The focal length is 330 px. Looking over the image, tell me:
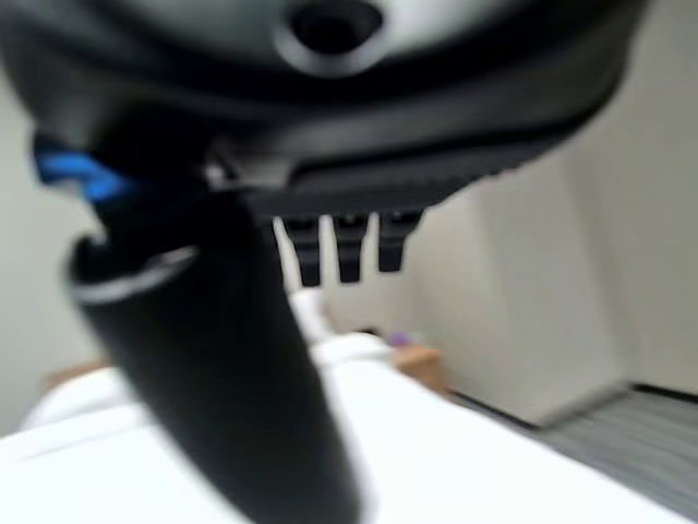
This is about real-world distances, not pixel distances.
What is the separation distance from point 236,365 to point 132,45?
0.166ft

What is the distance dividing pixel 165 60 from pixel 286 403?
2.43 inches

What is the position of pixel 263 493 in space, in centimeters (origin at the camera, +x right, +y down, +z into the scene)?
(-1.9, 5.0, 7.4)

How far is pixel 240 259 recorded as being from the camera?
2.31 inches

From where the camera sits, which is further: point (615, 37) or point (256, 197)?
point (256, 197)

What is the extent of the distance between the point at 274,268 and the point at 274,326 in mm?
11

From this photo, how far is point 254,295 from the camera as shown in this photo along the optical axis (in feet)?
0.198

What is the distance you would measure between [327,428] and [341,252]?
86mm

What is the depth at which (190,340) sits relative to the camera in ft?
0.188

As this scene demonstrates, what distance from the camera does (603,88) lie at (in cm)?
5.1

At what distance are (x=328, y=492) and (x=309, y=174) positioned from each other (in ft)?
0.248

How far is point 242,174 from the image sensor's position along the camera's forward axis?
0.055 meters

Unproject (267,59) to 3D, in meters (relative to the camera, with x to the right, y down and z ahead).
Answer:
(-0.011, -0.028, 0.043)

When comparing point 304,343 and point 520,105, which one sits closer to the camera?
point 520,105

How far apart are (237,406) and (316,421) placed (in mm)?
20

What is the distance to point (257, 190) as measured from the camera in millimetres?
61

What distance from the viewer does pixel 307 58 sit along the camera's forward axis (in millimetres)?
43

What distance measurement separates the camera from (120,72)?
1.71 inches

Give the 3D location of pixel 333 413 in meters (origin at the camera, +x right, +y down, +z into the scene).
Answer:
(-0.004, 0.035, 0.083)

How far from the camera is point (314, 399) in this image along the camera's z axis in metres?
0.074
